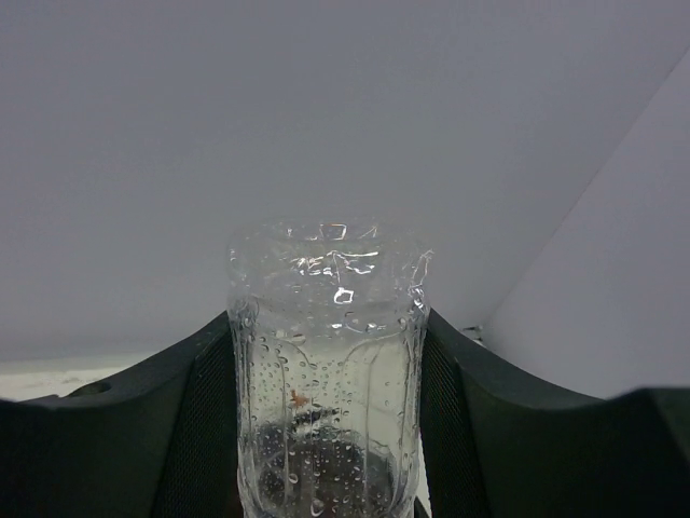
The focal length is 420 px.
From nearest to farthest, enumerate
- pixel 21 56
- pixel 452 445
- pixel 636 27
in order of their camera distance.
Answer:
pixel 452 445, pixel 21 56, pixel 636 27

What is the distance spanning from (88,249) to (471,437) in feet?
1.663

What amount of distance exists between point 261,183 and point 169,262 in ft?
0.496

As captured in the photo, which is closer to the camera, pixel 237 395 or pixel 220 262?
pixel 237 395

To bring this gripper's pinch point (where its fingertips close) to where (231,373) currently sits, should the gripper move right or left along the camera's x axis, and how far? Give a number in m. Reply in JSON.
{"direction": "left", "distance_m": 0.031}

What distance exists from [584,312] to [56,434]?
75.7 cm

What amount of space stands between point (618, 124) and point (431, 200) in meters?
0.301

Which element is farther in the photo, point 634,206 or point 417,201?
point 634,206

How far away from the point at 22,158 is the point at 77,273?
14.5 cm

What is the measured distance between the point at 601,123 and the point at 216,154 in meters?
0.527

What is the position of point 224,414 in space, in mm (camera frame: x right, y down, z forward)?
(-39, 46, 127)

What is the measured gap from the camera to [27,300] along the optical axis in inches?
18.85

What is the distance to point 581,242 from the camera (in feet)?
2.269

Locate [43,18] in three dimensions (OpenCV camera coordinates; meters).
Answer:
(-0.239, -0.189, 0.323)

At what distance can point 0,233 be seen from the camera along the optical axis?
0.420m

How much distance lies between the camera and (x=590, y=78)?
0.533 meters

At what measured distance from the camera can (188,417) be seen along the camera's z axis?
0.106 metres

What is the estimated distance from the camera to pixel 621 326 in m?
0.631

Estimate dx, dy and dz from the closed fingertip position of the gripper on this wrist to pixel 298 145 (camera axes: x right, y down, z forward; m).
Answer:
(-0.051, -0.153, 0.313)

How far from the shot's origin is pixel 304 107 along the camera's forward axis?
43.6cm

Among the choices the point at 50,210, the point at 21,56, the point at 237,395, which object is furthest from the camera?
the point at 50,210

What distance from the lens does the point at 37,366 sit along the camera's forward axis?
1.766 feet

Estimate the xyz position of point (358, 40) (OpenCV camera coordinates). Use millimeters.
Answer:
(6, -217, 409)

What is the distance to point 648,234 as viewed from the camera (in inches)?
23.72

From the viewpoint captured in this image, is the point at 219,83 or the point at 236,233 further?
the point at 236,233

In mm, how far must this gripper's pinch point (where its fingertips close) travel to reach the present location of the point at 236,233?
392

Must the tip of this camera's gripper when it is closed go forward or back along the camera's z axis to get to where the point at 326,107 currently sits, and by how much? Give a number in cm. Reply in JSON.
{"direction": "forward", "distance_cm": 29.5}
